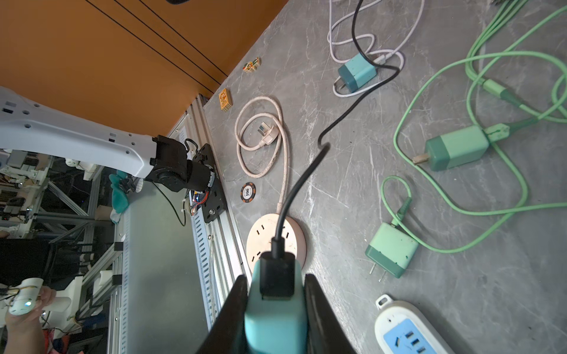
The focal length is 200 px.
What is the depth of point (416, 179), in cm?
25.2
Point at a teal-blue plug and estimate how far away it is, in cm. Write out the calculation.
Pixel: (357, 71)
Edges: (345, 63), (362, 85)
Span in the image = sqrt((362 - 345)**2 + (85 - 63)**2) = 28 px
True span ~ 4.4 cm
Distance = focal length * true span / span in the image = 200 * 4.4 / 28 = 31.4 cm
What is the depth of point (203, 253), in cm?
44.4
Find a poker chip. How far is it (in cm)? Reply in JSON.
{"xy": [249, 188], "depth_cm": 41.2}
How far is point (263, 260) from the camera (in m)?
0.081
